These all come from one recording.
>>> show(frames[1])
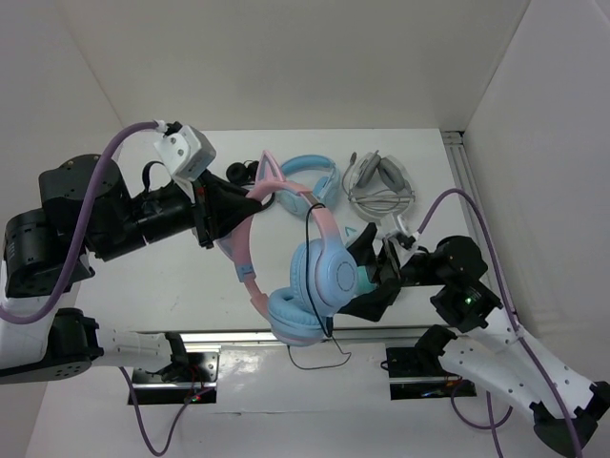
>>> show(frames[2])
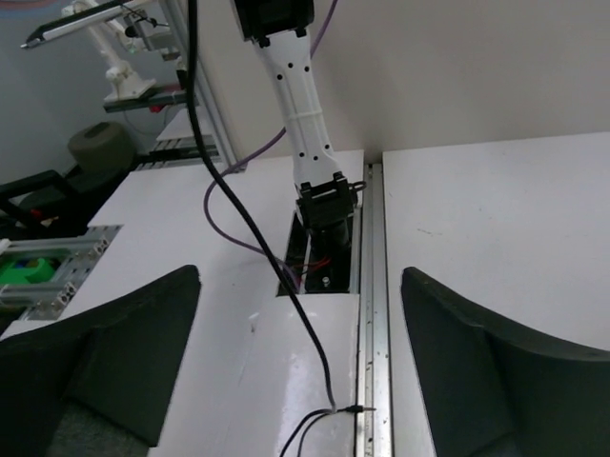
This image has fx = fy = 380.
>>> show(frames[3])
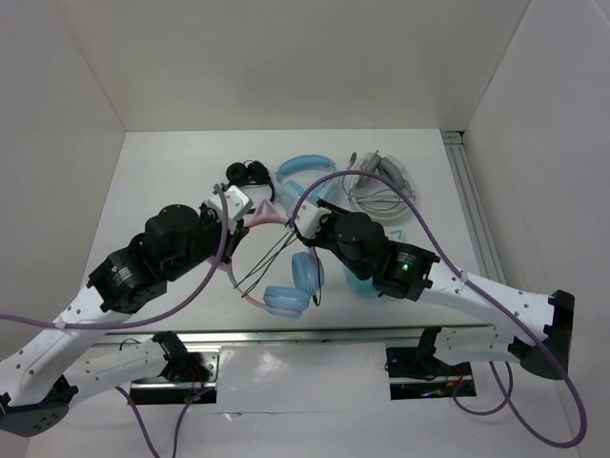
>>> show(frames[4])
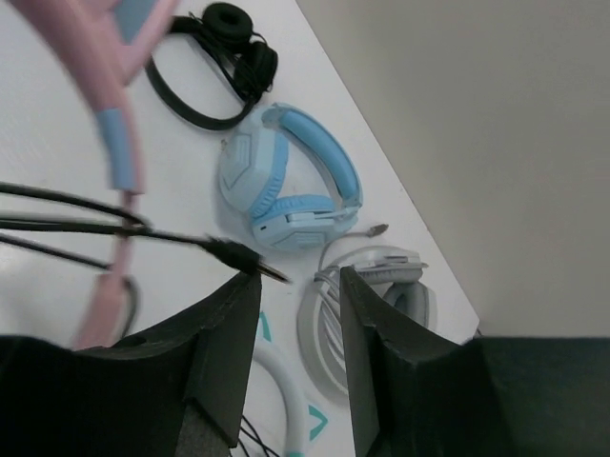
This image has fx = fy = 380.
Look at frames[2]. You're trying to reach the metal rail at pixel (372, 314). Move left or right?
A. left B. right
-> B.
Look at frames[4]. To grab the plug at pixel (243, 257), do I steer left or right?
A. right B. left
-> B.
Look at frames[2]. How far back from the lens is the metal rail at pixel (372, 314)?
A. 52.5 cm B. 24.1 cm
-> A.
